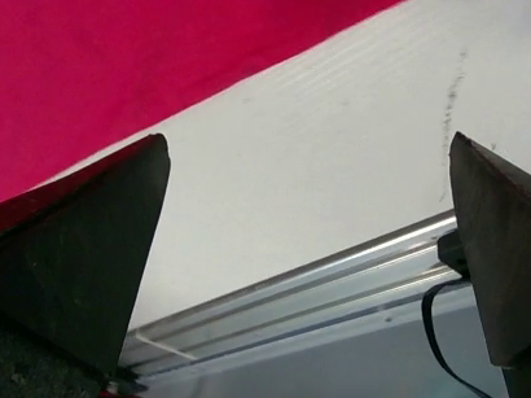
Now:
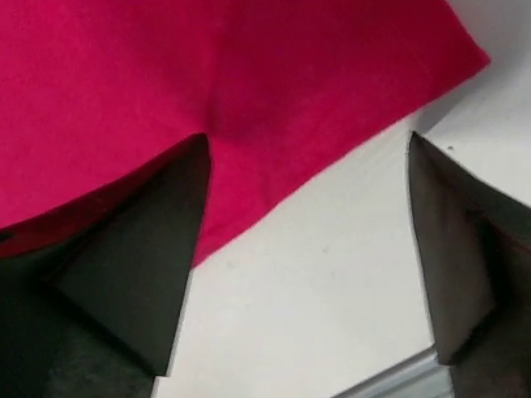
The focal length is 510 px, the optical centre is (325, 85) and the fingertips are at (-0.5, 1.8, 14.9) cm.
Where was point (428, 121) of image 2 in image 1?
out of view
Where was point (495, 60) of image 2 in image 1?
out of view
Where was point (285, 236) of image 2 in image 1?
[315, 77]
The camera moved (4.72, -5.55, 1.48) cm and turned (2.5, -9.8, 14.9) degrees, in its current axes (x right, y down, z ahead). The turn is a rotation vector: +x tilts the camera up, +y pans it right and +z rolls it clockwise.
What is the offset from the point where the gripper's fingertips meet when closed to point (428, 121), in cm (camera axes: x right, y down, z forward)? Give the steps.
Same point in image 1: out of view, so can't triangulate
Depth by eye ≈ 14.8 cm
Right of the camera = (x − centre x) × depth ÷ focal length = (428 − 325) × 14.8 ÷ 510 = 3.0 cm
Down from the camera = (y − centre y) × depth ÷ focal length = (121 − 85) × 14.8 ÷ 510 = 1.0 cm
Offset = (right, down, depth) − fingertips = (3.0, 1.0, 14.8) − (-0.5, 1.8, 14.9) = (3.5, -0.8, -0.1) cm
Between the fingers? maybe
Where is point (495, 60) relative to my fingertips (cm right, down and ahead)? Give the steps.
Same point in image 1: out of view, so can't triangulate
Depth by eye ≈ 13.2 cm
Right of the camera = (x − centre x) × depth ÷ focal length = (495 − 325) × 13.2 ÷ 510 = 4.4 cm
Down from the camera = (y − centre y) × depth ÷ focal length = (60 − 85) × 13.2 ÷ 510 = -0.6 cm
Offset = (right, down, depth) − fingertips = (4.4, -0.6, 13.2) − (-0.5, 1.8, 14.9) = (4.9, -2.4, -1.7) cm
Between the fingers? no
